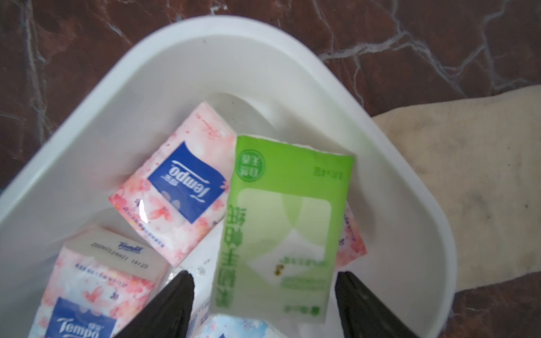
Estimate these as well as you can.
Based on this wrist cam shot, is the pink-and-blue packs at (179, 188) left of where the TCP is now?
Yes
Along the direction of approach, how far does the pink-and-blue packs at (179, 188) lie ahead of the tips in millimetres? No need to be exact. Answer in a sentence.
The forward offset of the pink-and-blue packs at (179, 188) from the gripper's fingertips along the gripper's pointing direction is 23 millimetres.
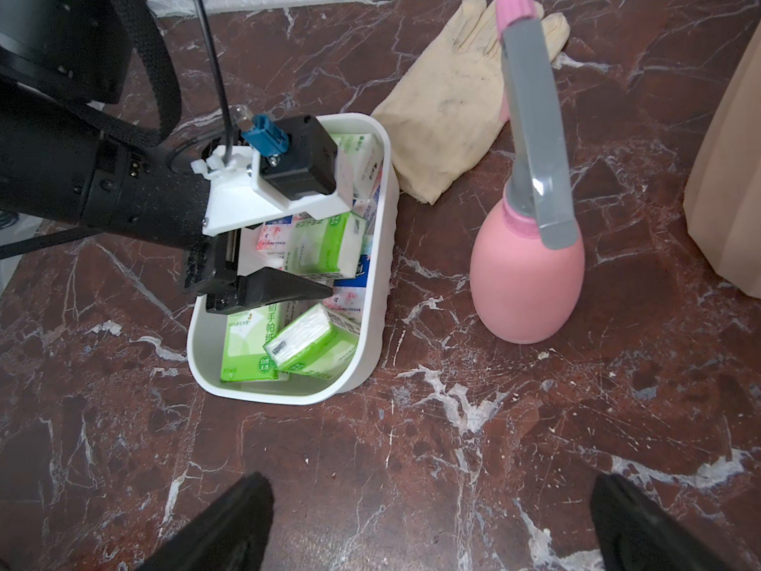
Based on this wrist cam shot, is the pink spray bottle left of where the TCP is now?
No
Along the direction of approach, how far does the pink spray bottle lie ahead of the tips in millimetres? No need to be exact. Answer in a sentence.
The forward offset of the pink spray bottle from the gripper's fingertips along the gripper's pointing direction is 116 millimetres.
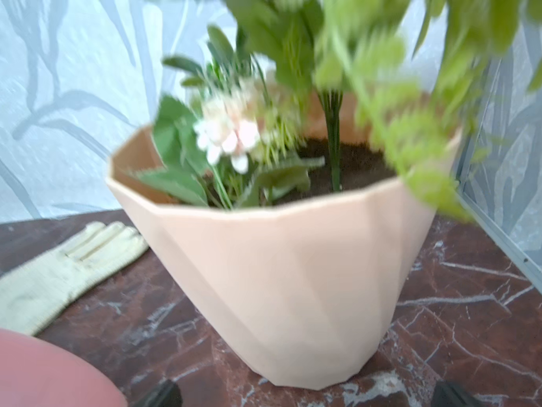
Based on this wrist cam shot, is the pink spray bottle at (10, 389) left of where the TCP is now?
Yes
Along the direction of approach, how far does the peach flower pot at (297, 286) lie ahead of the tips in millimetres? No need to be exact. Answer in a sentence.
The forward offset of the peach flower pot at (297, 286) from the gripper's fingertips along the gripper's pointing direction is 31 millimetres.
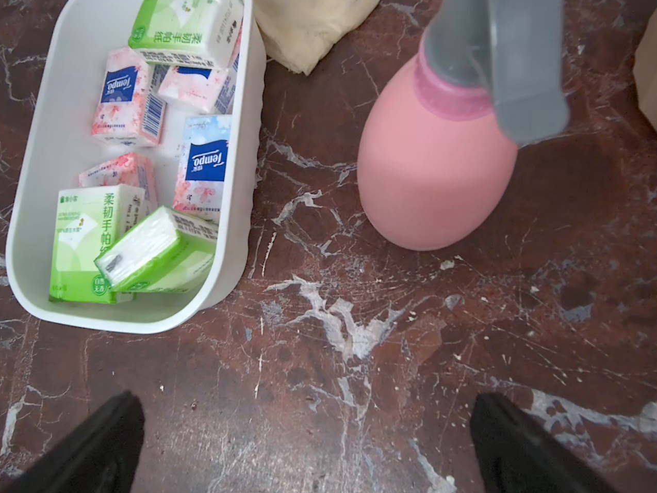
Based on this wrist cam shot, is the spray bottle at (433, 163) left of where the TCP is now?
No
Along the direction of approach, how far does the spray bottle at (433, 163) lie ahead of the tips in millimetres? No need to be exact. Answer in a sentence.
The forward offset of the spray bottle at (433, 163) from the gripper's fingertips along the gripper's pointing direction is 67 millimetres.
